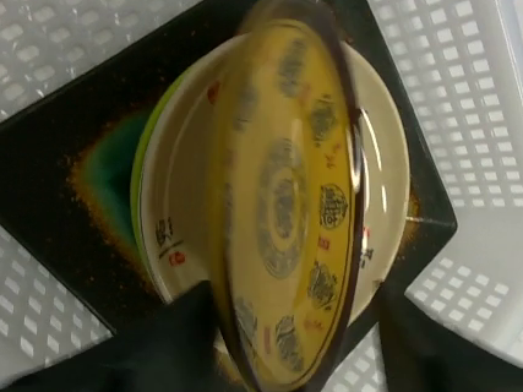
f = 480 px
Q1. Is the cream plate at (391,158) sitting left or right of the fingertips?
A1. Right.

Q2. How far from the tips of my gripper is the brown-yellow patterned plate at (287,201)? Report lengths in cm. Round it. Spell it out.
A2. Three centimetres.

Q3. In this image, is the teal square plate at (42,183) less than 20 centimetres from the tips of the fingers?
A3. Yep.

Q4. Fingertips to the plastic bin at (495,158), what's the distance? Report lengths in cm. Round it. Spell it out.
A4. Eighteen centimetres.

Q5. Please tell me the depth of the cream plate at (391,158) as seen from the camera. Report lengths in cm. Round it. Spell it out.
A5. Twenty-four centimetres.

